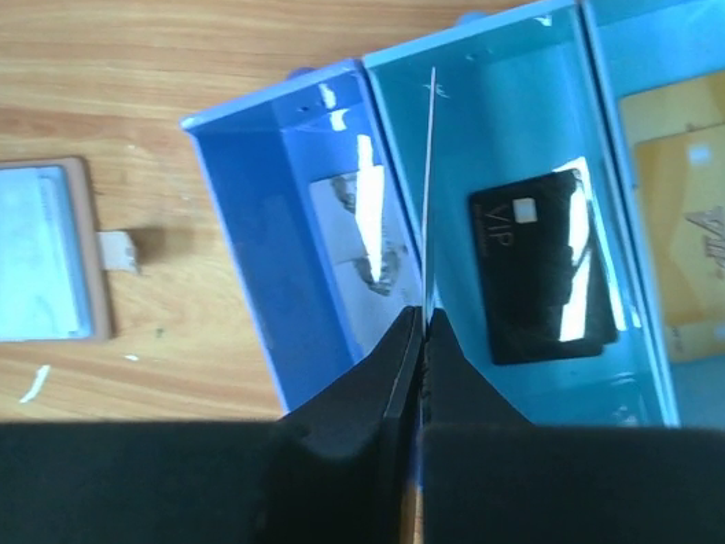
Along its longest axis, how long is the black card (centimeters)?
About 8.8 cm
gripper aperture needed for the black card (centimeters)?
About 5.8 cm
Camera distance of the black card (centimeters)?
About 27.8 cm
